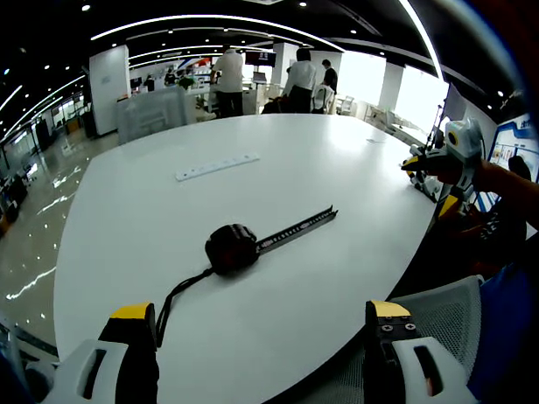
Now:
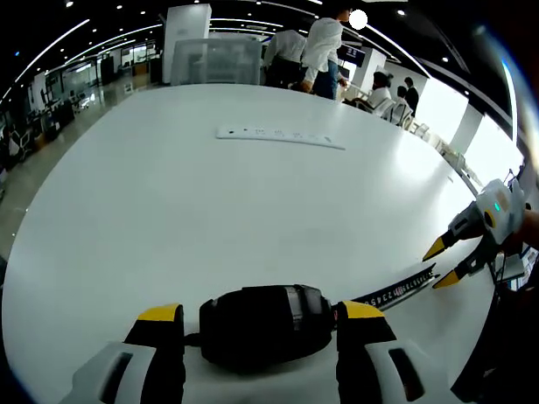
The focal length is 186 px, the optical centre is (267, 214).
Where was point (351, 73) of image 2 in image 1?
[267, 75]
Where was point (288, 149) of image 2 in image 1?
[225, 173]
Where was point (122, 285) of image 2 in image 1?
[166, 267]
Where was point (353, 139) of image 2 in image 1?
[268, 148]
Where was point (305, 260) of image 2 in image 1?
[248, 225]
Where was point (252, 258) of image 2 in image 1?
hidden
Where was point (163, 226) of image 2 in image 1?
[176, 234]
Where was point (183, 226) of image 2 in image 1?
[186, 230]
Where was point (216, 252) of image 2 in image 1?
[207, 235]
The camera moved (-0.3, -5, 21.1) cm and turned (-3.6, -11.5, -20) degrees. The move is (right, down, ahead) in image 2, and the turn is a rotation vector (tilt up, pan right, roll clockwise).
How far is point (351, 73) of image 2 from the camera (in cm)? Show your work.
In image 1: (267, 75)
Lens distortion: too large to triangulate
Depth by eye ~ 297.8 cm
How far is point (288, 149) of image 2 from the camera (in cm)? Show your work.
In image 1: (225, 173)
Lens distortion: small
With the camera's turn undone = (225, 173) rotated by (3.6, 11.5, 20) degrees = (280, 156)
Shift in x = 280 - 288 = -8 px, too small to triangulate
Depth by eye ~ 32.9 cm
